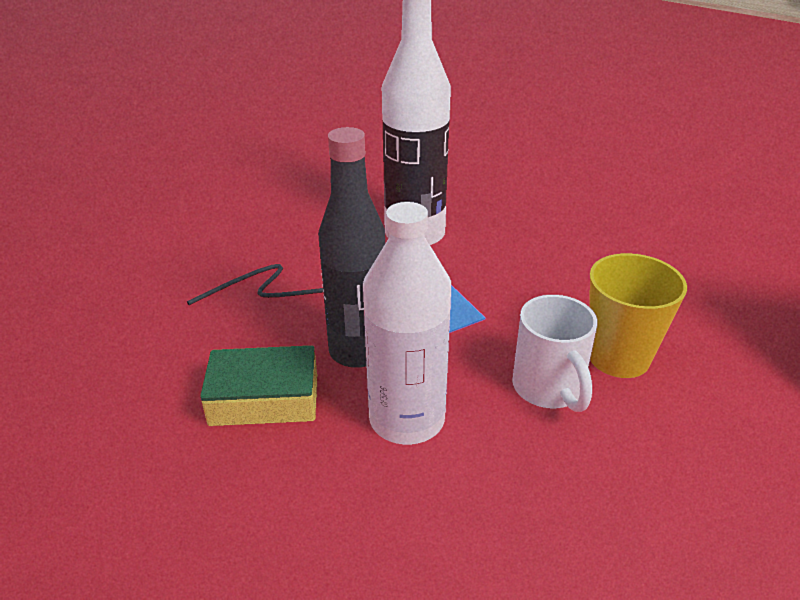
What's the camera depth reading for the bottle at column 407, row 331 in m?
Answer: Depth: 0.540 m.
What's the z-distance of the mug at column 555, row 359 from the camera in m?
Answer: Its depth is about 0.616 m.
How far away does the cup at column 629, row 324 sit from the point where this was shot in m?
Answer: Depth: 0.632 m.
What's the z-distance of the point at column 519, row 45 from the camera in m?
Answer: I'd estimate 1.457 m.
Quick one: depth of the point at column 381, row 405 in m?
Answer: Roughly 0.601 m from the viewpoint.
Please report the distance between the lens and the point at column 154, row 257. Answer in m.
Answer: The depth is 0.851 m.
